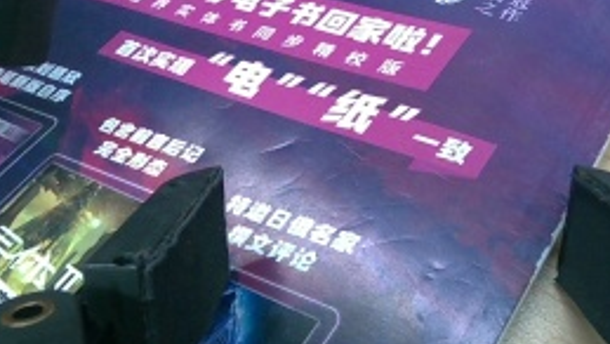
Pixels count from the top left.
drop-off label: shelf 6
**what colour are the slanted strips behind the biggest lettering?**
magenta pink

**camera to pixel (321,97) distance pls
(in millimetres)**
Approx. 126 millimeters

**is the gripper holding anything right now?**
nothing, the jaws look open

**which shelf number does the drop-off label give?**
shelf 6

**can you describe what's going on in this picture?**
a glossy, mostly purple printed cover or sheet with white chinese text and a few framed pictures lies on a light surface. it's a bit creased and catches some glare. dark gripper jaws show at the lower left and right, over the print.

